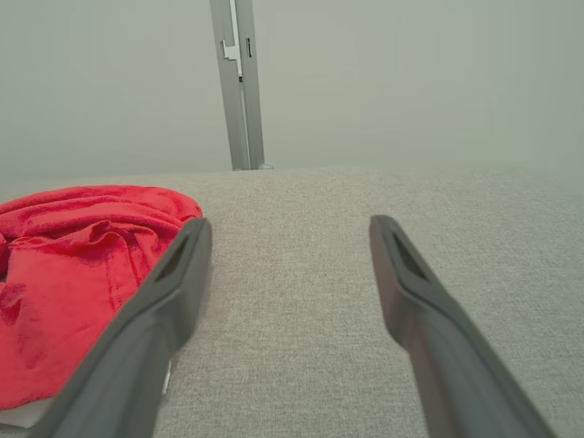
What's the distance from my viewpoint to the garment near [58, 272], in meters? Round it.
Somewhere near 0.27 meters.
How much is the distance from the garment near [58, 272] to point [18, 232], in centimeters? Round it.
They're about 9 centimeters apart.
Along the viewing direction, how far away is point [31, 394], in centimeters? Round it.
I'd say 21 centimeters.
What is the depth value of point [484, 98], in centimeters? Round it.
79 centimeters from the camera.
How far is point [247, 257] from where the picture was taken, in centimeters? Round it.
34 centimeters, roughly.
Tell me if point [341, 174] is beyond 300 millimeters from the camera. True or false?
True.
